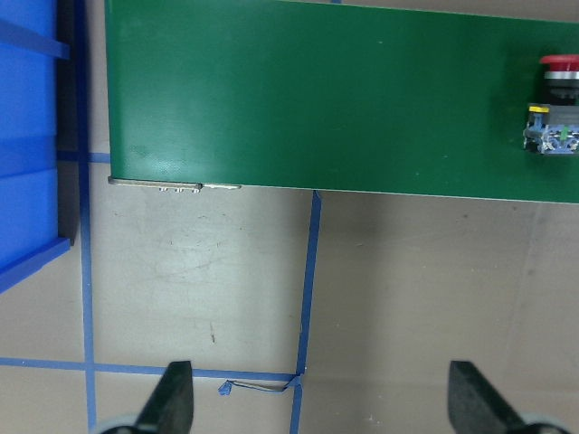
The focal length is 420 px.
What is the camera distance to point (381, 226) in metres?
0.449

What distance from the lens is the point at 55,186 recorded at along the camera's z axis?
420mm

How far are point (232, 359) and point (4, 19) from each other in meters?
0.382

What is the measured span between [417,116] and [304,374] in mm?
312

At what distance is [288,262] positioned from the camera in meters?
0.456

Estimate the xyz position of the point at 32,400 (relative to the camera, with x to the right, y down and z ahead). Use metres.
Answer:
(-0.301, 0.211, 0.484)

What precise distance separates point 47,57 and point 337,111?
0.869 ft

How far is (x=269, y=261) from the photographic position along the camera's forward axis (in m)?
0.455

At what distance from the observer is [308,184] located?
0.367m

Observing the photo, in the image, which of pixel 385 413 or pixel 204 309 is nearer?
pixel 204 309

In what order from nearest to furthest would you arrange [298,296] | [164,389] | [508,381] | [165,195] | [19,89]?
1. [164,389]
2. [19,89]
3. [165,195]
4. [298,296]
5. [508,381]

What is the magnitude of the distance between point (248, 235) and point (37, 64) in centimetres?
24.6

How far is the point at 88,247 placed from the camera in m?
0.445

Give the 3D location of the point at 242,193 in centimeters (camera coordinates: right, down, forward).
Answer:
(-5.1, -2.6, 43.7)

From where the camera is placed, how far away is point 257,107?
352 mm

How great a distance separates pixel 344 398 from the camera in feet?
1.628

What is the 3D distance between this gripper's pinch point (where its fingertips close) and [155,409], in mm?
68

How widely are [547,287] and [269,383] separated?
0.335m

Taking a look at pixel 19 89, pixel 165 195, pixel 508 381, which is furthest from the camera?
pixel 508 381

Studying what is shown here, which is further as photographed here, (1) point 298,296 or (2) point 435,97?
(1) point 298,296

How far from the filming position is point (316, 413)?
500 millimetres

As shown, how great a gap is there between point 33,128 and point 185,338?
262 mm

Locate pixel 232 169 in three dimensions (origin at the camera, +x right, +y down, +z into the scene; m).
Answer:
(-0.051, -0.042, 0.362)

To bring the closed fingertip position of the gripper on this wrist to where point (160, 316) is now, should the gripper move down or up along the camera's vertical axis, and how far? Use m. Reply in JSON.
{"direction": "down", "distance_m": 0.052}

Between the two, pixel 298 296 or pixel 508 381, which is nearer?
pixel 298 296

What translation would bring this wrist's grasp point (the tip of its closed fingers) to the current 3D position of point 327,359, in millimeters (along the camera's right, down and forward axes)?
(29, 105, 324)

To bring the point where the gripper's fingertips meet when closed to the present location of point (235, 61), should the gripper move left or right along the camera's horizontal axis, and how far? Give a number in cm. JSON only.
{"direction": "left", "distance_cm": 5.8}
